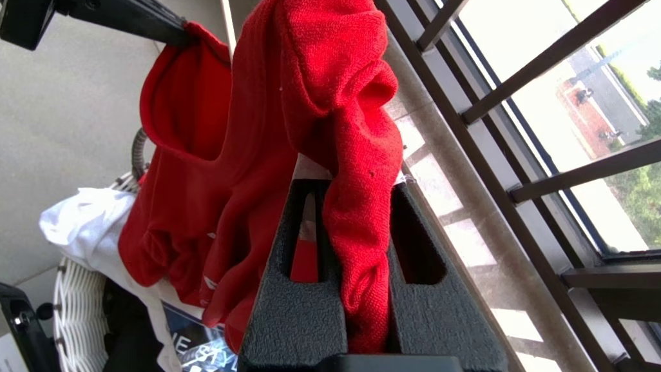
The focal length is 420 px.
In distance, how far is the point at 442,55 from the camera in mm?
645

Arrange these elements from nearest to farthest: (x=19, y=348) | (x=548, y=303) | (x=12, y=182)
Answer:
(x=19, y=348) < (x=548, y=303) < (x=12, y=182)

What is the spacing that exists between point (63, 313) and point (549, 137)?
68.6 centimetres

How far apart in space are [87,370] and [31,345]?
12.7 cm

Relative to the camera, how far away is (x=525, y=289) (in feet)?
2.090

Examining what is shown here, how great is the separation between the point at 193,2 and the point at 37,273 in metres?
0.667

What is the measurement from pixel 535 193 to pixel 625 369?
0.257m

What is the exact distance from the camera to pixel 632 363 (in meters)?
0.566

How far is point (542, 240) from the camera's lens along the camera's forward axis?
0.599 m

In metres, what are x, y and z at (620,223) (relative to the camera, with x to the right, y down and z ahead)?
(0.399, 0.051, 0.597)

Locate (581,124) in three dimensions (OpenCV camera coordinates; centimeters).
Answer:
(33.1, -8.2, 56.5)

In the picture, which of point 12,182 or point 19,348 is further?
point 12,182

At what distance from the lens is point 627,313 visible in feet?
1.859

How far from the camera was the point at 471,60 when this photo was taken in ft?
2.171

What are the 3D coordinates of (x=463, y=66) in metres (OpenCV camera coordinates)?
(0.205, -0.186, 0.653)

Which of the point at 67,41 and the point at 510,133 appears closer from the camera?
the point at 510,133

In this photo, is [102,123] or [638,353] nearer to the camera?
[638,353]

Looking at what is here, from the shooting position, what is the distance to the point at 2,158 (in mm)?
812

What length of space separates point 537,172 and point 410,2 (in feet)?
1.075

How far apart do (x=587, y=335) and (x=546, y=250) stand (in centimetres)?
12.3

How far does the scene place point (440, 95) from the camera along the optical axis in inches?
24.71

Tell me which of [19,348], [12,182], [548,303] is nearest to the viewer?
[19,348]

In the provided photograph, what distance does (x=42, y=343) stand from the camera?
0.567 metres
